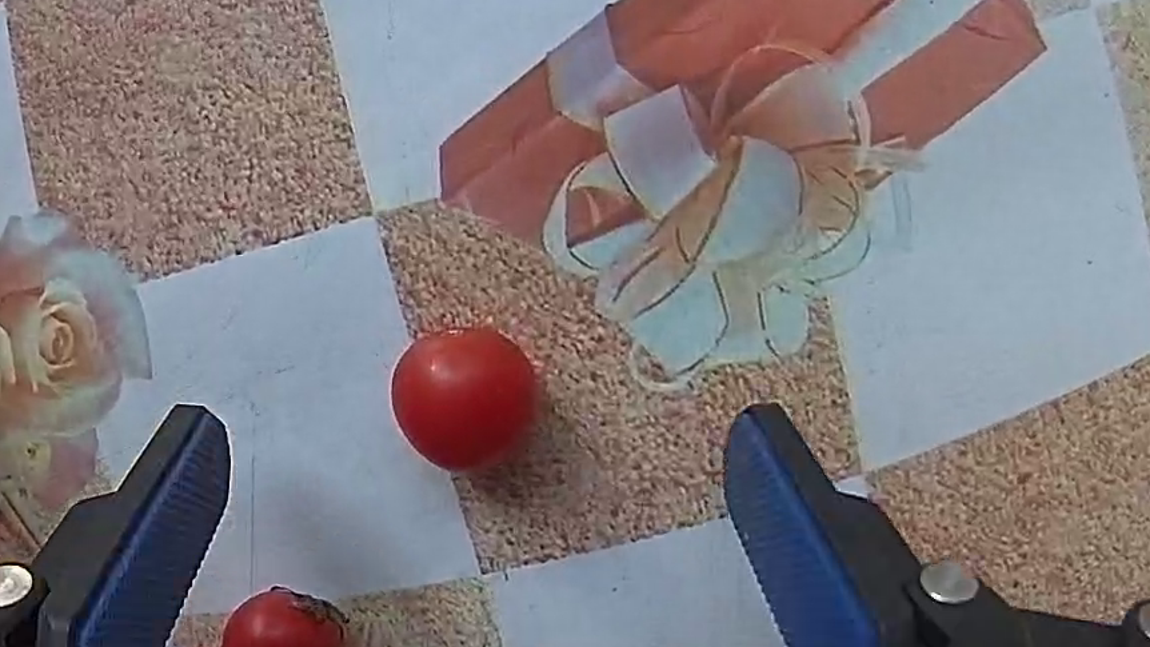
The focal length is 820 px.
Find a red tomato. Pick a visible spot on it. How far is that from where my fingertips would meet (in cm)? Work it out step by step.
Where the fingertips would meet: pixel (480, 433), depth ≈ 12.9 cm
Red tomato: pixel (464, 398), depth ≈ 11.2 cm
Ahead = object depth - fingertip depth = 11.2 - 12.9 = -1.7 cm
Right of the fingertips ≈ -0.2 cm
Down from the fingertips ≈ -1.0 cm
Distance = √(ahead² + right² + down²) = √((-1.7)² + (-0.2)² + (-1.0)²) = 2.0 cm
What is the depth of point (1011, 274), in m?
0.115
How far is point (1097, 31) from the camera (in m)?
0.112
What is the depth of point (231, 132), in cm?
13.5
